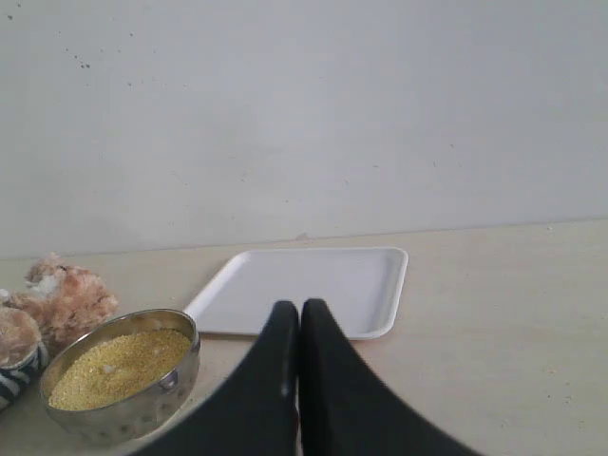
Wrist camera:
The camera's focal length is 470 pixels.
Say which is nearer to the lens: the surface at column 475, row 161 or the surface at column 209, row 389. Going with the surface at column 209, row 389.
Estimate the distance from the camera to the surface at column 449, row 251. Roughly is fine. Roughly 62 centimeters.
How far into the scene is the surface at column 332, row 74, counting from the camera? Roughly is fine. Looks like 61 centimeters.
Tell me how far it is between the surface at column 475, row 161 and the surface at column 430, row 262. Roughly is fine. 15 centimeters or so.
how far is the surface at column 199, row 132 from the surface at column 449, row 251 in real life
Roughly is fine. Best guess: 39 centimeters.
